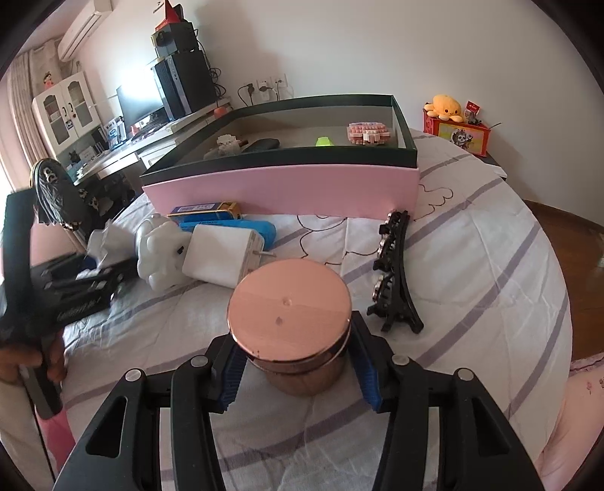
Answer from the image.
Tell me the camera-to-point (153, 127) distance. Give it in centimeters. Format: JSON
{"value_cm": 102.7}
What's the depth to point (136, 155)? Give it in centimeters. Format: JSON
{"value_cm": 92.6}
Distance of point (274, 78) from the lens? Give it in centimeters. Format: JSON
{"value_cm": 100.8}
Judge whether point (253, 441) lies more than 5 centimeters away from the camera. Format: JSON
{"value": true}
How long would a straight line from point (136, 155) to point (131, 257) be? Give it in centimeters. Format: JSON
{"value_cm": 117.3}
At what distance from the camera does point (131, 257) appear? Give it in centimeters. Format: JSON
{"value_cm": 16.5}
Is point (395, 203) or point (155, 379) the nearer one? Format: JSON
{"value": "point (155, 379)"}
